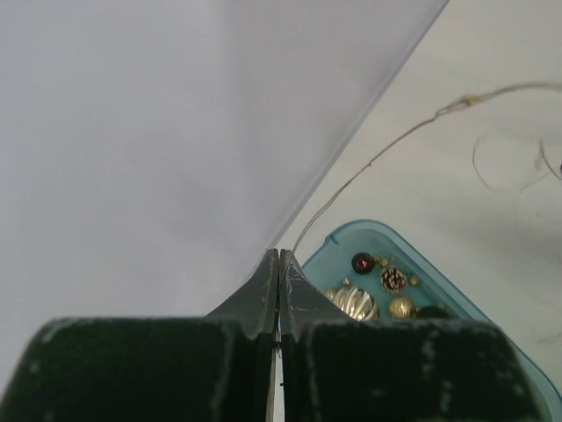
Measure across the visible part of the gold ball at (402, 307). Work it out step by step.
True size ~ 3.6 cm
Edges: (389, 307), (414, 307)
Apparent size = 414 - 389 = 25 px
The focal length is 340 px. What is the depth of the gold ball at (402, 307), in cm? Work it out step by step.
Depth = focal length * true size / apparent size = 340 * 3.6 / 25 = 49.0 cm
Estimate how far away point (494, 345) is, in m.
0.032
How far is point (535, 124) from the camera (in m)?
0.493
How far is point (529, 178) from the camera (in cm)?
47.7
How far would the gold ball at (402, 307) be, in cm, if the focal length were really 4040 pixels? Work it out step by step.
Depth = focal length * true size / apparent size = 4040 * 3.6 / 25 = 581.8 cm
